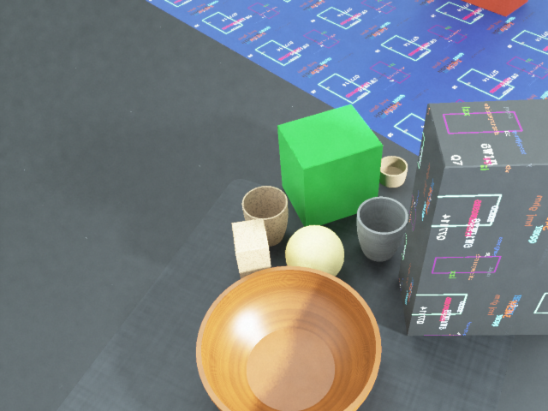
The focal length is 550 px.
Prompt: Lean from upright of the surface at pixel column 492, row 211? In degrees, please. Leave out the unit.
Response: 0

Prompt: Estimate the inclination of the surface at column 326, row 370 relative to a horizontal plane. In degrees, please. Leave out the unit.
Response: 0

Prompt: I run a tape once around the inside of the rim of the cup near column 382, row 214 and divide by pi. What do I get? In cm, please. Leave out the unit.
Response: 4

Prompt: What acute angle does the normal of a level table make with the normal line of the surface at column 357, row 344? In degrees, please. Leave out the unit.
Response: 50

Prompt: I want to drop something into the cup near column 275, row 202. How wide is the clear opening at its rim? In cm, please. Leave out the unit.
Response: 4

